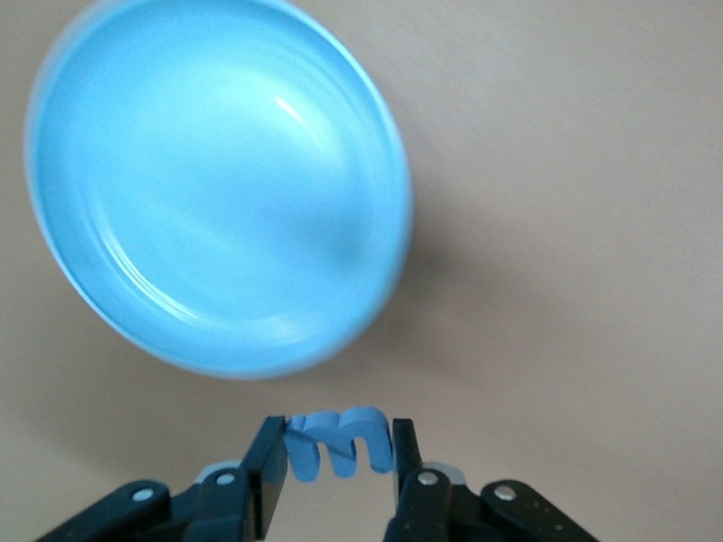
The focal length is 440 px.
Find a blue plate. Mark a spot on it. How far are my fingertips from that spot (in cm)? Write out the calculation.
Where the fingertips would meet: at (337, 441), depth ≈ 16.4 cm
Blue plate: at (219, 175), depth ≈ 23.8 cm
Forward = object depth − fingertip depth = 23.8 − 16.4 = 7.4 cm
Right of the fingertips ≈ -6.9 cm
Down from the fingertips ≈ -11.7 cm
Distance = √(forward² + right² + down²) = √(7.4² + (-6.9)² + (-11.7)²) = 15.5 cm
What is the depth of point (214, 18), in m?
0.206
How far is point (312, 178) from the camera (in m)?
0.234
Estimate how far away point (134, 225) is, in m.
0.249
